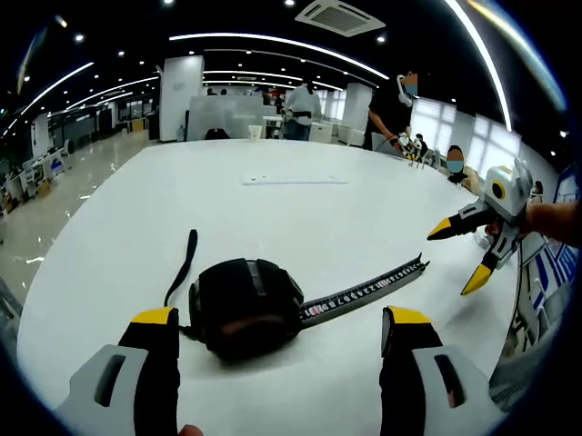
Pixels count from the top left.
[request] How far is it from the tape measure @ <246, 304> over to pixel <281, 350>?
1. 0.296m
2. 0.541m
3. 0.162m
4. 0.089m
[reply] 4
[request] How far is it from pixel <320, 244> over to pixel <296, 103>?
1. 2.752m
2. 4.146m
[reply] 1
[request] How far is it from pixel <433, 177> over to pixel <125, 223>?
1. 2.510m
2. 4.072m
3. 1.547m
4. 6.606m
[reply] 3
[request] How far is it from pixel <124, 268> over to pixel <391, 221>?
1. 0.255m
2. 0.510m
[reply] 2
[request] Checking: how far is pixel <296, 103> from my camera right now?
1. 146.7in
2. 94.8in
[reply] 2
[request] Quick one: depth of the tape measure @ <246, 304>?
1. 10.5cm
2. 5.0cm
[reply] 1
